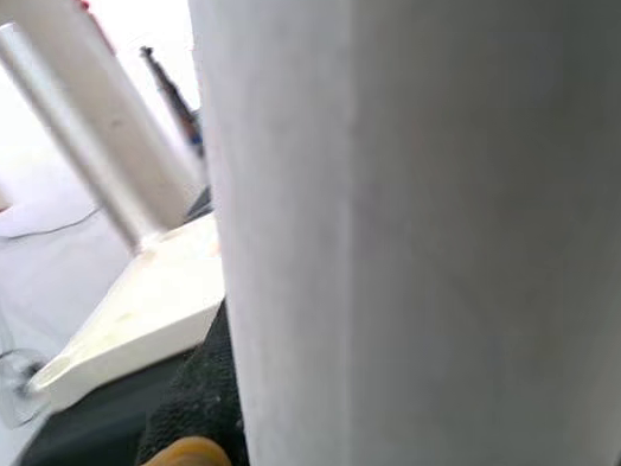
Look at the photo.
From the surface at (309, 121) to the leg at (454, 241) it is 2 centimetres.
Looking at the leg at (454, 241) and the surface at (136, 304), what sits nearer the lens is the leg at (454, 241).
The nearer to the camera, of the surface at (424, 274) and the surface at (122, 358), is the surface at (424, 274).
